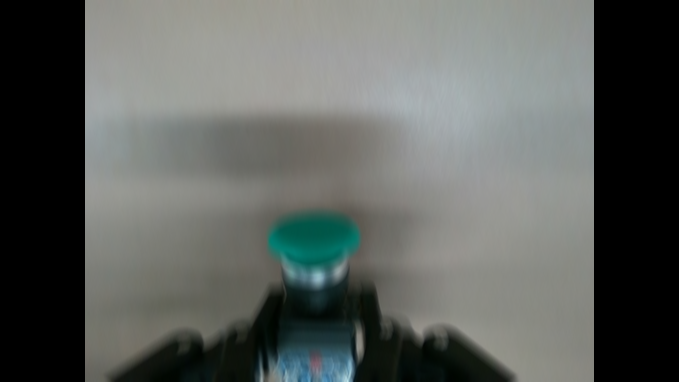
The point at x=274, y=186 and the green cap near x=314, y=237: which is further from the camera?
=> the point at x=274, y=186
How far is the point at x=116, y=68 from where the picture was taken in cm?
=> 15.1 cm
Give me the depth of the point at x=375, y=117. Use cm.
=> 15.1 cm
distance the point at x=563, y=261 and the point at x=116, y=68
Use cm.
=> 25.0 cm
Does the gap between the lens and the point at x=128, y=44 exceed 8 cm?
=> yes
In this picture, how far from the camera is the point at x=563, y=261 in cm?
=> 16.2 cm
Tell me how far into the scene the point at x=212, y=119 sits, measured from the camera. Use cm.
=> 15.4 cm
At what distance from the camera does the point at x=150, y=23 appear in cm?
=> 14.6 cm
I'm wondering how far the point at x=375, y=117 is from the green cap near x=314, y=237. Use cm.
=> 6.7 cm
